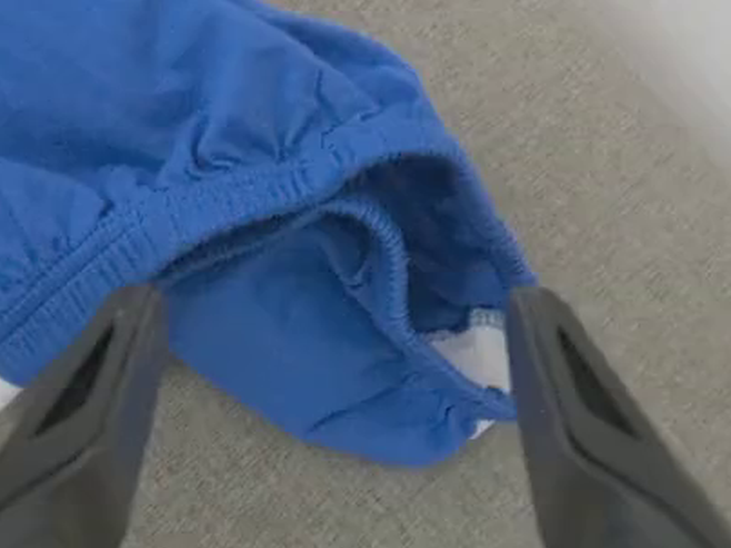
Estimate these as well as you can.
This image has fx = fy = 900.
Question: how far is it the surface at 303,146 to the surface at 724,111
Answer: 29.5 cm

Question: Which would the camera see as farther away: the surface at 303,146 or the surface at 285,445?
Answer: the surface at 285,445

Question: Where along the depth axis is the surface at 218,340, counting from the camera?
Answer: 24.4 cm

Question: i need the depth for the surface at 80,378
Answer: 9.3 cm

